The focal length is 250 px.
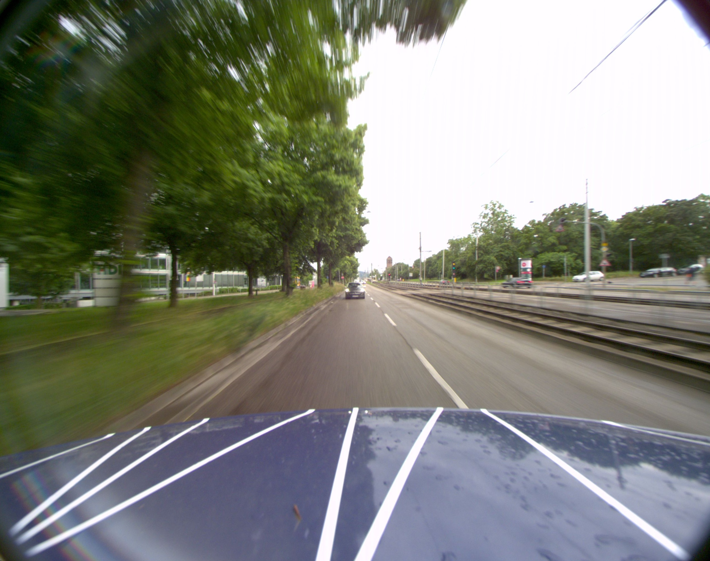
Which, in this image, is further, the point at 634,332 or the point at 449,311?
the point at 449,311

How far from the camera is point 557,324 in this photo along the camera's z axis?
8.23 meters

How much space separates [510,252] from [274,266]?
1769 inches

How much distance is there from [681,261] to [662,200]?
38.3 ft

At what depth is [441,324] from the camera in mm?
8354

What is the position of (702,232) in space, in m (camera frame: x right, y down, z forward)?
(55.21, -8.13, 39.74)

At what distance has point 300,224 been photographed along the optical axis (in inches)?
542

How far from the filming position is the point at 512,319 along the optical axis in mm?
8603

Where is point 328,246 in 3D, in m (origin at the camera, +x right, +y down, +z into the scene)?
(-2.32, -3.08, 20.93)

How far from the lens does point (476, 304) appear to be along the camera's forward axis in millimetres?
14348

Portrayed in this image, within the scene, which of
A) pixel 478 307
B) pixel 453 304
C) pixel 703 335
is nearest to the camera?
pixel 703 335

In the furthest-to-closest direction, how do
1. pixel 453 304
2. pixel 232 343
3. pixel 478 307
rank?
pixel 453 304 > pixel 478 307 > pixel 232 343

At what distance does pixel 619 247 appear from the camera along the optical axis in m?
49.5

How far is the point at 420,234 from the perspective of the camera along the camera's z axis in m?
52.0

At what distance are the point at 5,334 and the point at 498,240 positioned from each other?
68362 millimetres

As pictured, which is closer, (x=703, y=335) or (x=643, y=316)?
(x=703, y=335)

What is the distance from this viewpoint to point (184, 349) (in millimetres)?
3829

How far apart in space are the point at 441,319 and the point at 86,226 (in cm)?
1395

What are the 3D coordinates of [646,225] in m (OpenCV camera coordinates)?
(52.43, -10.41, 44.98)

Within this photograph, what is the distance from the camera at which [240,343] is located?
454 cm

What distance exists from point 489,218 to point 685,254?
3161 centimetres

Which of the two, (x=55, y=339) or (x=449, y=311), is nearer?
(x=55, y=339)

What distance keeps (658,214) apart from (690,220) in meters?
3.77
